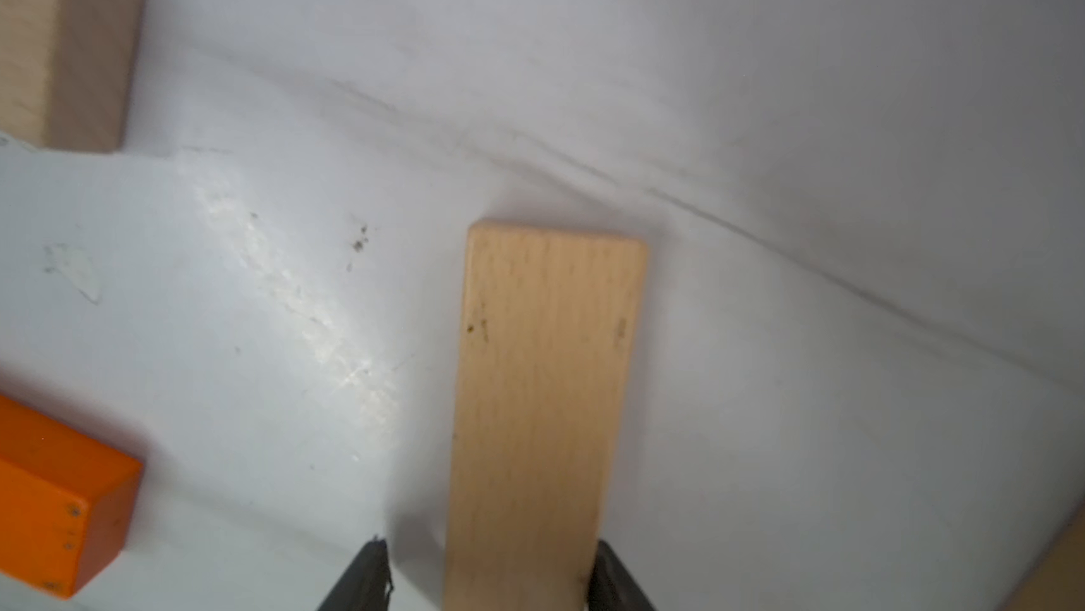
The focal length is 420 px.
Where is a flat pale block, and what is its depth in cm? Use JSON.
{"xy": [539, 424], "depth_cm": 7.5}
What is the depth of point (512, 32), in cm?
7.2
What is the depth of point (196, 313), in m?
0.09
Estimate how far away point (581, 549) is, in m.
0.08
